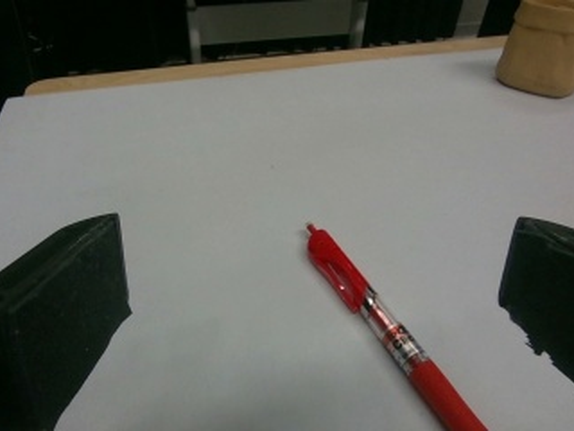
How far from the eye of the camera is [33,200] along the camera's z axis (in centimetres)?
24.4

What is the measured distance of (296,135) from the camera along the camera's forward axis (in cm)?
31.7

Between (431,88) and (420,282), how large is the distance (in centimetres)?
26.8

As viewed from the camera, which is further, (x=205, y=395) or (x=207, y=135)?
(x=207, y=135)

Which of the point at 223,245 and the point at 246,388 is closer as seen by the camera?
the point at 246,388

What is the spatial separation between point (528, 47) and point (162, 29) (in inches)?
60.43

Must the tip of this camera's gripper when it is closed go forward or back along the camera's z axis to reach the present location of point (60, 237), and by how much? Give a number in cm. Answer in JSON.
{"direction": "back", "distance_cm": 3.9}

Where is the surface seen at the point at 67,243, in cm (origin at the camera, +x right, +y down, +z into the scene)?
(-4.2, 0.5, 7.3)

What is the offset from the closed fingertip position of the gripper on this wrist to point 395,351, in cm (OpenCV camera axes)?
(3.9, 5.0, 5.2)

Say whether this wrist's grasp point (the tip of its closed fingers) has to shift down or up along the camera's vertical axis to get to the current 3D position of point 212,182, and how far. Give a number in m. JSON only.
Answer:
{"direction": "up", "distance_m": 0.030}

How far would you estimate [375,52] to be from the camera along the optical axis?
1.778 ft

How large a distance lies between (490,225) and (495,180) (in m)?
0.054

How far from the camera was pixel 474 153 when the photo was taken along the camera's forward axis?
30.6 cm

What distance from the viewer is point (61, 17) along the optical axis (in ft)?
4.795

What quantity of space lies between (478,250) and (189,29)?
1.644 m

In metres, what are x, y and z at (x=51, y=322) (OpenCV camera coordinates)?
(-0.039, 0.018, 0.063)

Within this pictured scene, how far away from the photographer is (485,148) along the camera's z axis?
31.3 centimetres

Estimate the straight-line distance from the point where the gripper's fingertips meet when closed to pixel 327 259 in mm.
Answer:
93

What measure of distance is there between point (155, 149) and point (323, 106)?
157 millimetres

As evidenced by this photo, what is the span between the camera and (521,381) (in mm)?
166

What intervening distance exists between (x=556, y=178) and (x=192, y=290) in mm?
266

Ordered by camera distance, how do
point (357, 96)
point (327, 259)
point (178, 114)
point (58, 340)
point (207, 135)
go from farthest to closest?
point (357, 96)
point (178, 114)
point (207, 135)
point (327, 259)
point (58, 340)

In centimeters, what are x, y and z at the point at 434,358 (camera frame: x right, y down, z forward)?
(6.5, 6.3, 17.3)

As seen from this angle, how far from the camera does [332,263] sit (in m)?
0.202

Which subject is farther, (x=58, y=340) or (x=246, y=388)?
(x=246, y=388)

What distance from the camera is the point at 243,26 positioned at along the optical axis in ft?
5.552

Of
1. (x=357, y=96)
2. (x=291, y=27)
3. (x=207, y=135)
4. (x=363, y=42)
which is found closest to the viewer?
(x=207, y=135)
